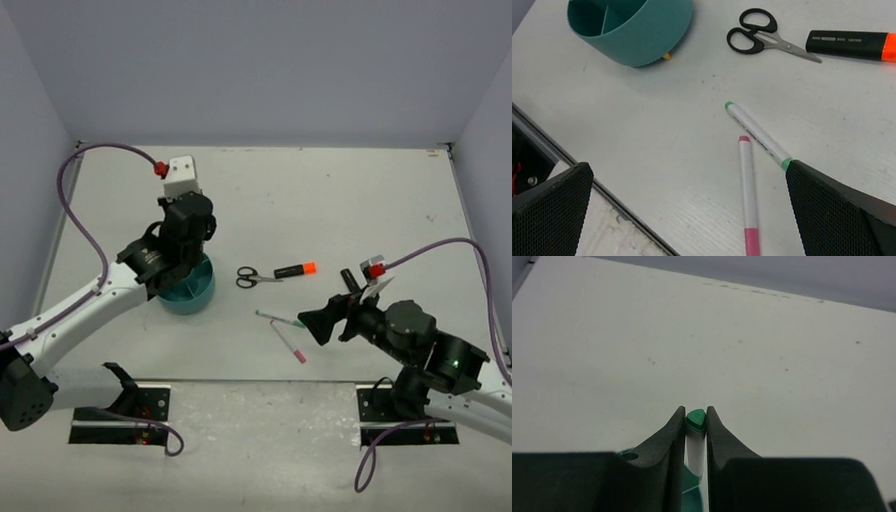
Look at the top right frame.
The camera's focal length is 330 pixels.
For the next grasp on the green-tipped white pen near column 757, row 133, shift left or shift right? Right.
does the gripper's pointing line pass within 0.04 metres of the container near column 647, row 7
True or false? False.
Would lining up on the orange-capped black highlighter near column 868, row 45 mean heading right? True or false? True.
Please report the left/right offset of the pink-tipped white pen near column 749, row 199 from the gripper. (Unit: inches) 2.2 inches right.
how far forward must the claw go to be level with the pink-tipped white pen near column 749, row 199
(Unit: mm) 68 millimetres.
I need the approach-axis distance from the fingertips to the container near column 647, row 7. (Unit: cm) 24.5 centimetres.
